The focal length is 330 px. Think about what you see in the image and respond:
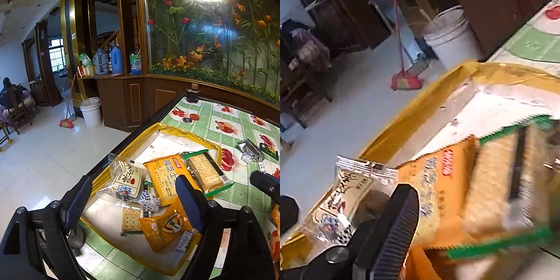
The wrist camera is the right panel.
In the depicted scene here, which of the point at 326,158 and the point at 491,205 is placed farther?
the point at 326,158

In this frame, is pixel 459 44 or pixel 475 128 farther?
pixel 459 44

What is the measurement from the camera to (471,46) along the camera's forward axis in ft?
6.283

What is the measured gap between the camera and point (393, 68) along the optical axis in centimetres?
286.3

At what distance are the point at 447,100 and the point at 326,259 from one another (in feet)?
0.925

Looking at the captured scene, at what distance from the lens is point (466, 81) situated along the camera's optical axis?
0.351 meters

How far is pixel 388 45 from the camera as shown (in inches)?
136.14

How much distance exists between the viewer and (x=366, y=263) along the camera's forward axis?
84mm

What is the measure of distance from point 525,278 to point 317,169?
2264 mm

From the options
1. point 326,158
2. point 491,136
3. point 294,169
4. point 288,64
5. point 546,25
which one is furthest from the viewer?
point 288,64

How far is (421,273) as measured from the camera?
8.37 inches

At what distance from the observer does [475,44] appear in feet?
6.350

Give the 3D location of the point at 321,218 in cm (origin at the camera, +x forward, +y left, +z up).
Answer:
(26.7, 8.6, -6.8)

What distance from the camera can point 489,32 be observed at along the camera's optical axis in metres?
1.698

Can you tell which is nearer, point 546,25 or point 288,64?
point 546,25

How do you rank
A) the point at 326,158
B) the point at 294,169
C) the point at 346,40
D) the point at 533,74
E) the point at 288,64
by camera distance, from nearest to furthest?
the point at 533,74
the point at 326,158
the point at 294,169
the point at 288,64
the point at 346,40

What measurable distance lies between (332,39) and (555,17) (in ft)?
14.013

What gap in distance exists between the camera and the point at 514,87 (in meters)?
0.310

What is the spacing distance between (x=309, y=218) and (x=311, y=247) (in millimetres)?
53

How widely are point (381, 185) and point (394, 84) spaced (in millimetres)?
2222

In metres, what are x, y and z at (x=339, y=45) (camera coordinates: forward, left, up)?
(4.260, 1.141, 1.243)

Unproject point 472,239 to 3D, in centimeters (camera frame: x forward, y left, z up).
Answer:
(18.3, -2.8, -5.8)

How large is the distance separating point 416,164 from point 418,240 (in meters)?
0.075
